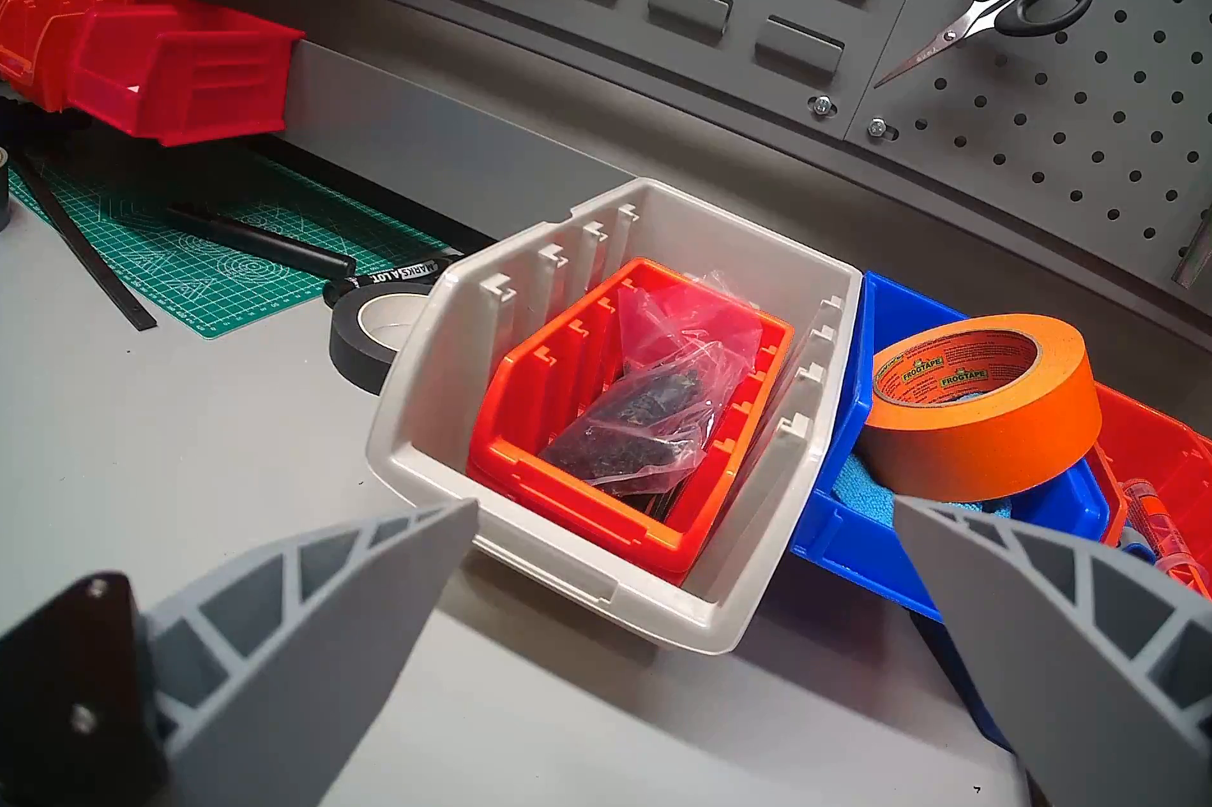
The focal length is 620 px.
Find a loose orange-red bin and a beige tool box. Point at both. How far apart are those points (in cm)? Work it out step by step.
Loose orange-red bin: pixel (580, 497), depth ≈ 24.2 cm
Beige tool box: pixel (588, 573), depth ≈ 21.1 cm
Gap across the image ≈ 2.1 cm
Depth gap = 24.2 - 21.1 = 3.1 cm
Total distance = sqrt(gap across the image^2 + depth gap^2) = sqrt(2.1^2 + 3.1^2) = 3.7 cm
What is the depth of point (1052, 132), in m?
0.34
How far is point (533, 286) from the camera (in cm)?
27.0
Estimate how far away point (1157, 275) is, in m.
0.35
